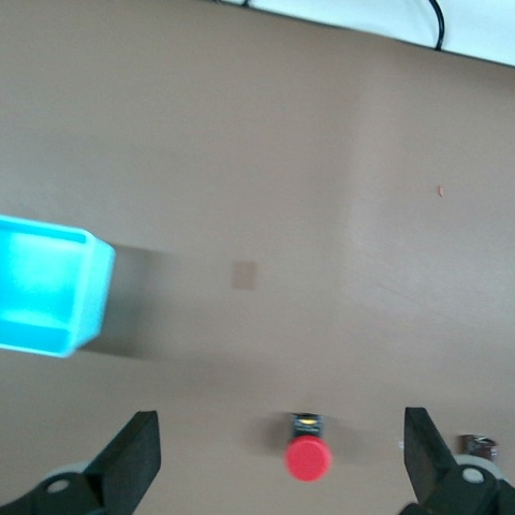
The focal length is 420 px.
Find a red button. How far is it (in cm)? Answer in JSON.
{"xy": [308, 453], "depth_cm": 36.0}
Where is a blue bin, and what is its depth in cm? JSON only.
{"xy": [35, 276], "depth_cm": 41.3}
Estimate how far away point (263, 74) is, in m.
0.442
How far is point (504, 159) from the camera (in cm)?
46.2
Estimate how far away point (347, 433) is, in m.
0.436
